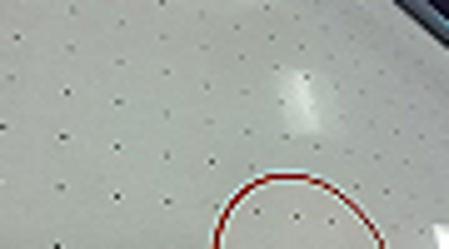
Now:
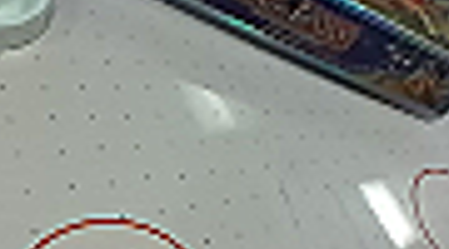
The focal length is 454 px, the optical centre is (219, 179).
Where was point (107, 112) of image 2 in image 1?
[320, 76]
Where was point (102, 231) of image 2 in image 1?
[307, 188]
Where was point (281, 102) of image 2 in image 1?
out of view
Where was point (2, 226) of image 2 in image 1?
[227, 155]
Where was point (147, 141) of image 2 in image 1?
[351, 115]
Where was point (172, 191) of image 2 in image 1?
[367, 170]
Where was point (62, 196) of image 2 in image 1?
[277, 143]
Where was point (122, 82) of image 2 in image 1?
[334, 51]
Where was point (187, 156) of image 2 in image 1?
[383, 140]
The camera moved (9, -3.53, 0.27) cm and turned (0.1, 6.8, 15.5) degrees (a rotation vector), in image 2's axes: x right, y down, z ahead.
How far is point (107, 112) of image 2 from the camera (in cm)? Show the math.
Same point in image 1: (320, 76)
Lens distortion: small
Without the rotation = (320, 76) rotated by (-0.1, -6.8, -15.5) degrees = (235, 63)
Shift in x = 235 - 107 = 128 px
Pixels from centre = 235 - 219 = 16 px
Depth = (focal length * move right - pixels from centre * move ahead) / shift = (454 * 9 - 16 * 0.27) / 128 = (4086 - 4.32) / 128 = 4081.68 / 128 = 31.9 cm
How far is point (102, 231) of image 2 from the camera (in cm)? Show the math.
Same point in image 1: (307, 188)
Lens distortion: small
Without the rotation = (307, 188) rotated by (-0.1, -6.8, -15.5) degrees = (252, 172)
Shift in x = 252 - 102 = 150 px
Pixels from centre = 252 - 219 = 33 px
Depth = (focal length * move right - pixels from centre * move ahead) / shift = (454 * 9 - 33 * 0.27) / 150 = (4086 - 8.91) / 150 = 4077.09 / 150 = 27.2 cm
